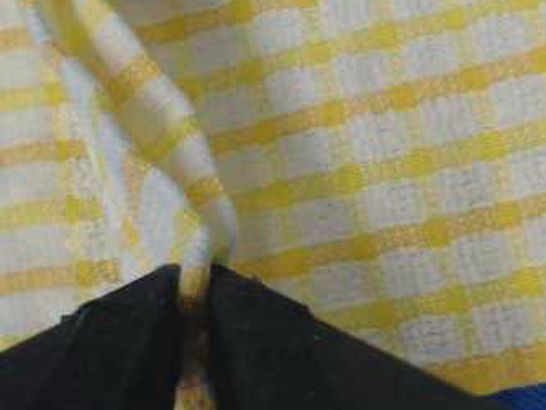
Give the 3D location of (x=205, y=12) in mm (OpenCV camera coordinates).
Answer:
(-13, -38, 214)

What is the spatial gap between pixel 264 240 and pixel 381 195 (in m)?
0.023

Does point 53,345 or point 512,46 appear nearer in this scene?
point 53,345

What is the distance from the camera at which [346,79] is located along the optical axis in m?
0.206

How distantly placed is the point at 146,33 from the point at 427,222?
6.7 centimetres

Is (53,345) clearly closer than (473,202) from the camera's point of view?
Yes

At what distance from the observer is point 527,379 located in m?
0.192

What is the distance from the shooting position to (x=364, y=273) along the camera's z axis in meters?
0.197

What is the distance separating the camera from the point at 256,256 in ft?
0.650

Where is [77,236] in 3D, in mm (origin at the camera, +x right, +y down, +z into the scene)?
(-37, 6, 198)

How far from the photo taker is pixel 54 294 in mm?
196

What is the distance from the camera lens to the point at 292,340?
115mm

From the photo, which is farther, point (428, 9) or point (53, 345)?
point (428, 9)

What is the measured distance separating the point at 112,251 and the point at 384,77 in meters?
0.061

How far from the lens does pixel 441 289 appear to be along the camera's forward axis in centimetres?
19.5

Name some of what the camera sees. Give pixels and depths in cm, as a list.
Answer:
- towel (474, 63): 20.4 cm

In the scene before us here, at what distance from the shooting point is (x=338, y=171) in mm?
201
